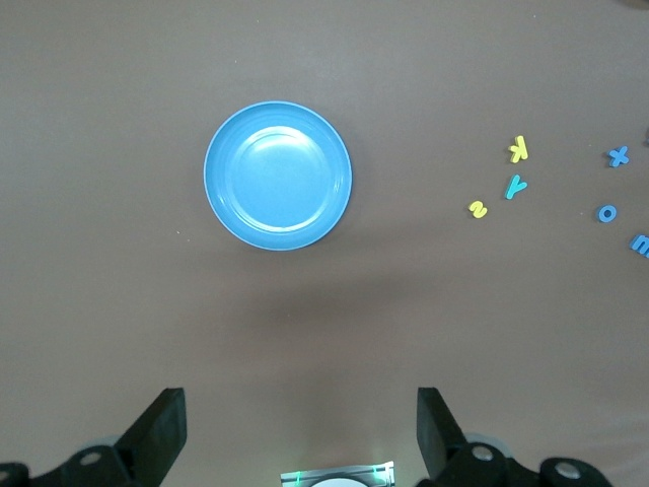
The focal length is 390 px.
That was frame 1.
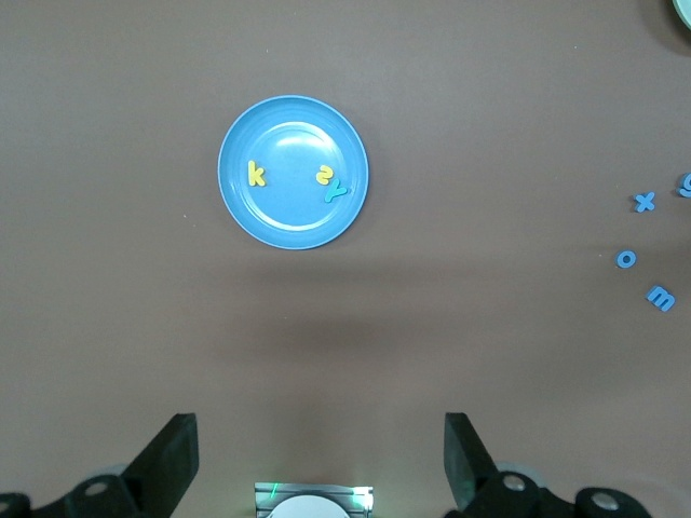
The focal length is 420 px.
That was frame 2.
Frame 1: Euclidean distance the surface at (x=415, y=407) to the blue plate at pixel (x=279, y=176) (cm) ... 43
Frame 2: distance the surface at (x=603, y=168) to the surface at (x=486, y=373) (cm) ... 33
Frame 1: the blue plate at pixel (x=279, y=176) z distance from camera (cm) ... 54
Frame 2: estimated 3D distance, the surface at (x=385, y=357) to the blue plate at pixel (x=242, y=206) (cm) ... 30
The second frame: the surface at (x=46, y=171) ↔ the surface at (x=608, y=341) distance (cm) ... 84
